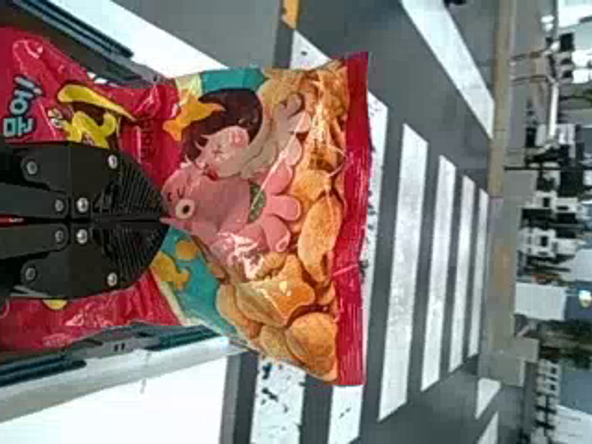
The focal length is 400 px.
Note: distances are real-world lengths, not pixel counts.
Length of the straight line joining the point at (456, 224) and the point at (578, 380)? The actual distance between the point at (456, 224) and the point at (578, 380) is close to 11.36 meters.
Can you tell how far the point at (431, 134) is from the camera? The distance between the camera and the point at (431, 134) comes out to 3.66 meters.
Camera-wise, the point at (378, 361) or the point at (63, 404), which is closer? Out of the point at (378, 361) and the point at (63, 404), closest to the camera is the point at (63, 404).
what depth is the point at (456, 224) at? The depth at the point at (456, 224) is 4.45 meters.
